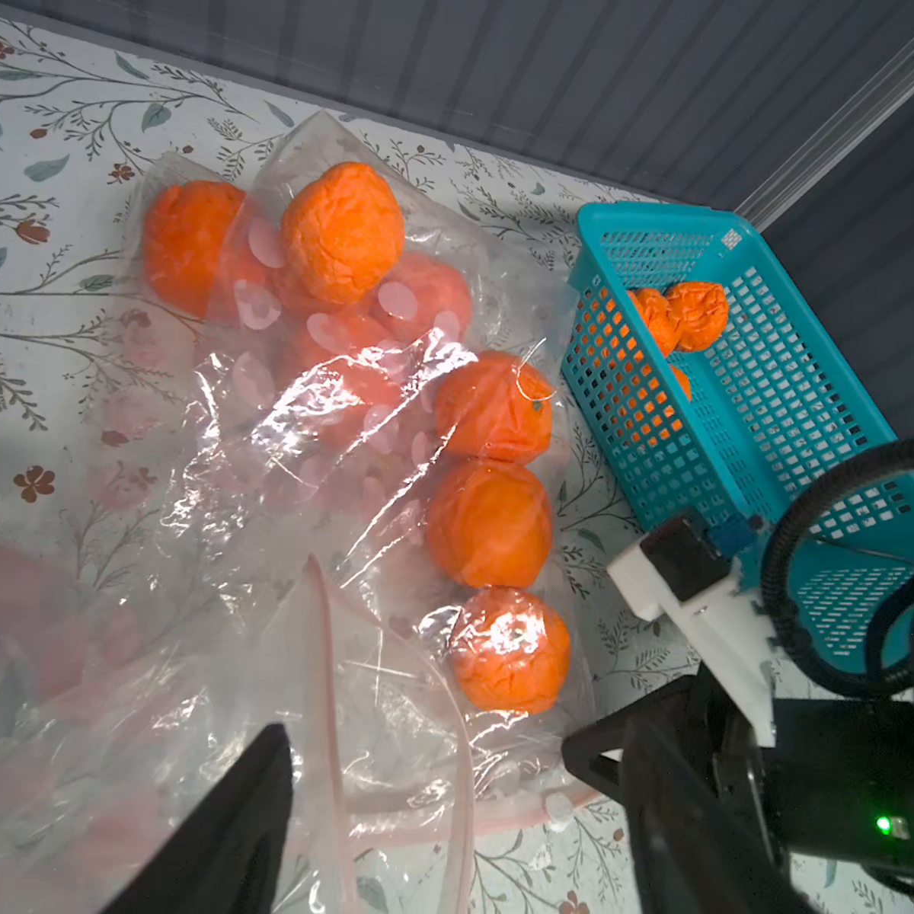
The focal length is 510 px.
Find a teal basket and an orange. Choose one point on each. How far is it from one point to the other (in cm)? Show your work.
Teal basket: at (781, 413), depth ≈ 50.6 cm
Orange: at (344, 217), depth ≈ 24.7 cm
Difference across the image ≈ 38.2 cm
Depth difference = 50.6 − 24.7 = 25.9 cm
Distance = √(difference across the image² + depth difference²) = √(38.2² + 25.9²) = 46.2 cm
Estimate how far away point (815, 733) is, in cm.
21.1
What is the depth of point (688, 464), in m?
0.35
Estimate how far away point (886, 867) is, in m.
0.19
